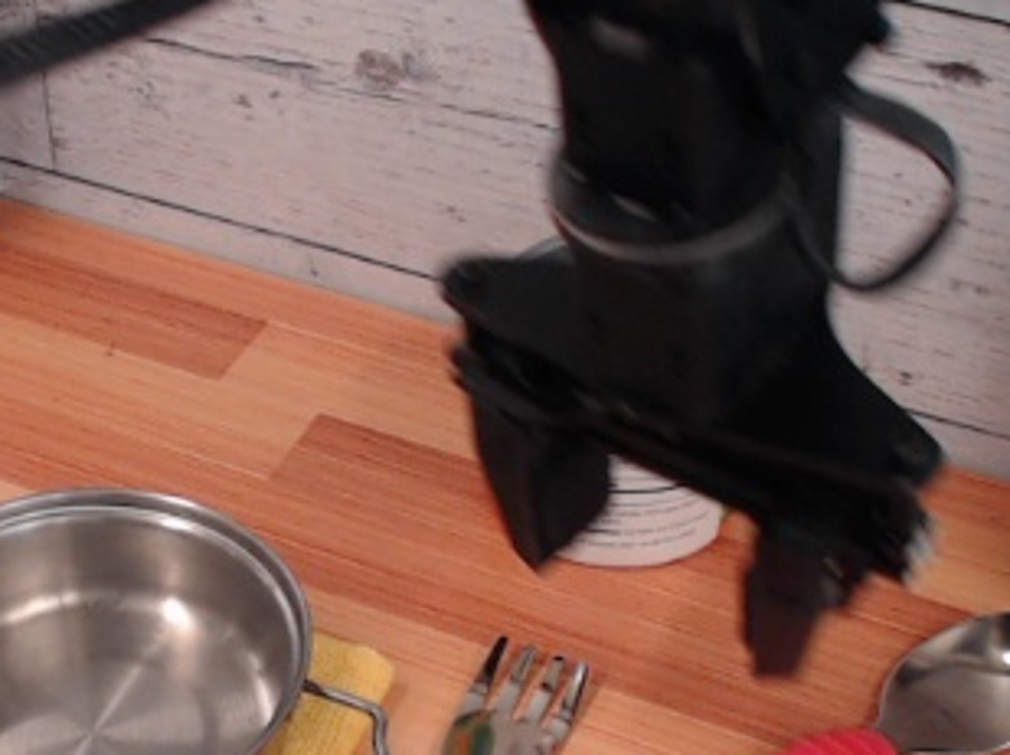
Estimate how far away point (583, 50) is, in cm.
30.8
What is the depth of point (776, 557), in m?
0.362
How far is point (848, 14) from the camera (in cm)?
30.9
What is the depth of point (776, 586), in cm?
36.9
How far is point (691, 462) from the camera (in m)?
0.375
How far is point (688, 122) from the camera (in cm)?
30.5
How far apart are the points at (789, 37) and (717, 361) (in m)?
0.065
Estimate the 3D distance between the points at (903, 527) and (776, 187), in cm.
7.0
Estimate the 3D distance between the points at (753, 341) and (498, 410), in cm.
5.5
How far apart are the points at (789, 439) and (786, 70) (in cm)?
7.2
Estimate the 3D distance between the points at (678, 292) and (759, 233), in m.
0.017
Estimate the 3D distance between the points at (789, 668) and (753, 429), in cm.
5.9
